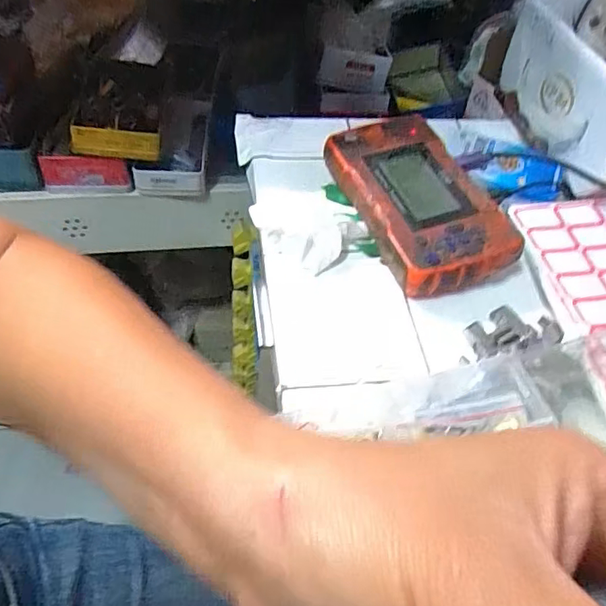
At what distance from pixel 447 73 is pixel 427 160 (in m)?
0.482

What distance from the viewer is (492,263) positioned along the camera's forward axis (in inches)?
14.90

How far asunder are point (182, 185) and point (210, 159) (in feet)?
0.149

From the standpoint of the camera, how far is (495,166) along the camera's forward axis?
1.511ft

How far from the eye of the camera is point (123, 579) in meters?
0.430

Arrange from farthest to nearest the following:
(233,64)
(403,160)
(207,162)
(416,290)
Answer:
(233,64), (207,162), (403,160), (416,290)

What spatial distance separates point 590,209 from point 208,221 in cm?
44.2

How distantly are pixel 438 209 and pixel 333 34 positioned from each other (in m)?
0.414

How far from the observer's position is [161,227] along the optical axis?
27.24 inches

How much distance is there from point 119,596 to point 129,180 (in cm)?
43.5

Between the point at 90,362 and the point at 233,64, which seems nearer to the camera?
the point at 90,362

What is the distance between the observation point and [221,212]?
2.225 feet

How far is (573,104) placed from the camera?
17.71 inches

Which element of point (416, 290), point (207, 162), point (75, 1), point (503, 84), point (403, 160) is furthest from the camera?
point (75, 1)

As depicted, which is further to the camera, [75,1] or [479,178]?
[75,1]

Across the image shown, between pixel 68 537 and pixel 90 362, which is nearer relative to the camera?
pixel 90 362

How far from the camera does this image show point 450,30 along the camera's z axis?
0.750 meters

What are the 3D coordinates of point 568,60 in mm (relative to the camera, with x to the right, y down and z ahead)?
(227, -207, 450)

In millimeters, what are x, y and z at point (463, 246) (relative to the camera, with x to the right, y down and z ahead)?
(116, -41, 380)

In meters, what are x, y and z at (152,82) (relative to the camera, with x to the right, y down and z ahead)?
(-0.193, -0.282, 0.674)

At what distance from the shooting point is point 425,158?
1.428 feet

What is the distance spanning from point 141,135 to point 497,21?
51.7cm

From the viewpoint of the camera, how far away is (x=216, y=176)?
633 millimetres
